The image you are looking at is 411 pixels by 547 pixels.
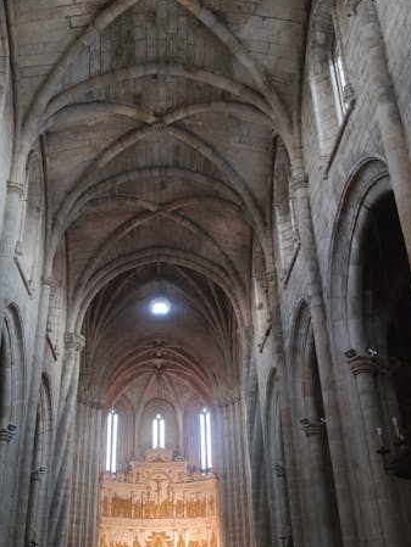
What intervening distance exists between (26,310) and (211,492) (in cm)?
2173

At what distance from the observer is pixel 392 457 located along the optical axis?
38.1ft

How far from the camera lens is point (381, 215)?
41.1 ft

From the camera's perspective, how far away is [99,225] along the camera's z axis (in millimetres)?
24209

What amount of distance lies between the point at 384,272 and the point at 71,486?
19.9 metres

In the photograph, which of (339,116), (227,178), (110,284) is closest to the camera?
(339,116)

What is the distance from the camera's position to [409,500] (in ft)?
37.3

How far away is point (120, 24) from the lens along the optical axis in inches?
650

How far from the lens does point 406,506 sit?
37.1 feet

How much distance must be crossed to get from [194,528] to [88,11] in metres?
27.1

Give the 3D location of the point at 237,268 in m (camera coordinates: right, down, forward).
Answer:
(1.10, -0.18, 25.23)

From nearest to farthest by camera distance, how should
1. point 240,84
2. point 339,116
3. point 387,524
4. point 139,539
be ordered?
1. point 387,524
2. point 339,116
3. point 240,84
4. point 139,539

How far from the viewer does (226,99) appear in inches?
732

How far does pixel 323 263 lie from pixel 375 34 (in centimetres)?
490

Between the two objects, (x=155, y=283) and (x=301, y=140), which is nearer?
(x=301, y=140)

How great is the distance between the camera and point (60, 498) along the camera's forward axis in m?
21.7

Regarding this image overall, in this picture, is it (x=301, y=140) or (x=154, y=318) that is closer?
(x=301, y=140)

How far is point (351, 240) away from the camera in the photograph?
12.7 metres

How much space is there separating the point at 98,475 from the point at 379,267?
21.2 meters

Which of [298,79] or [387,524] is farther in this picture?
[298,79]

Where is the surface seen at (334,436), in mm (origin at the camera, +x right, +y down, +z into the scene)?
(2248, 2846, 12805)

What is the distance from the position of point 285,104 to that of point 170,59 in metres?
3.12

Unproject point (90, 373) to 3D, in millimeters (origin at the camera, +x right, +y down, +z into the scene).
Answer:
(-5086, 4417, 31694)
